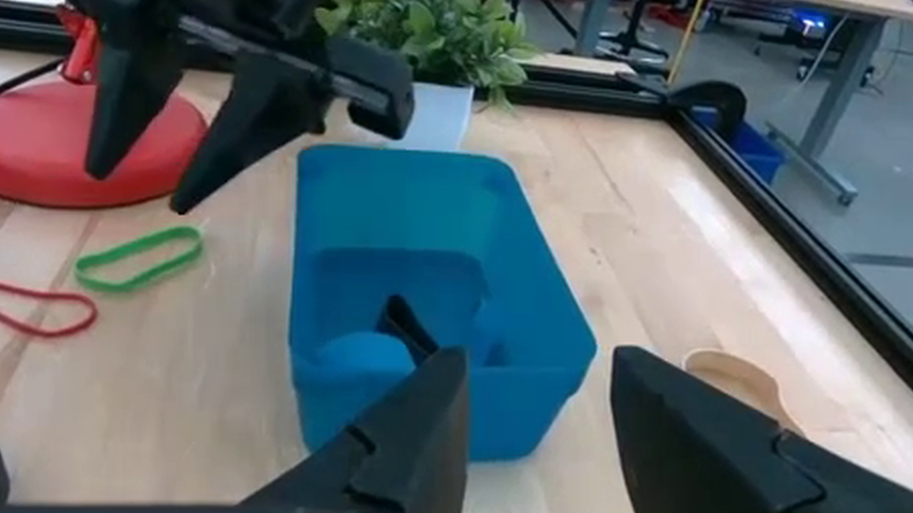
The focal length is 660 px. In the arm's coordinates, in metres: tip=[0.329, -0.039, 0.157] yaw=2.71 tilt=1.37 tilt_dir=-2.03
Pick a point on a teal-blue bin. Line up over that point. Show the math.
Teal-blue bin: pixel (418, 232)
Going straight down, the gripper lands: below the image
Offset right in the image ~ -0.026 m
Offset up in the image ~ 0.284 m
Image right, in the arm's axes = (cos(yaw), sin(yaw)) = (cos(2.71), sin(2.71)) = (-0.908, 0.418)
Image up, in the arm's axes = (-sin(yaw), cos(yaw)) = (-0.418, -0.908)
Move = offset right * image right + offset up * image up = -0.026 * (-0.908, 0.418) + 0.284 * (-0.418, -0.908) = (-0.095, -0.269) m
Goal = tip + move = (0.329, -0.039) + (-0.095, -0.269) = (0.234, -0.308) m
Length of the move = sqrt((-0.095)**2 + (-0.269)**2) = 0.285 m
Lined up before moving (within 0.02 m)? 0.285 >= 0.02, so no
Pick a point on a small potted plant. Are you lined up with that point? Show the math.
Small potted plant: pixel (410, 9)
Going straight down, the gripper lands: below the image
Offset right in the image ~ -0.054 m
Offset up in the image ~ 0.389 m
Image right, in the arm's axes = (cos(yaw), sin(yaw)) = (cos(2.71), sin(2.71)) = (-0.908, 0.418)
Image up, in the arm's axes = (-sin(yaw), cos(yaw)) = (-0.418, -0.908)
Move = offset right * image right + offset up * image up = -0.054 * (-0.908, 0.418) + 0.389 * (-0.418, -0.908) = (-0.114, -0.376) m
Goal = tip + move = (0.329, -0.039) + (-0.114, -0.376) = (0.215, -0.415) m
Length of the move = sqrt((-0.114)**2 + (-0.376)**2) = 0.393 m
Lined up (within 0.02 m)? 0.393 >= 0.02, so no
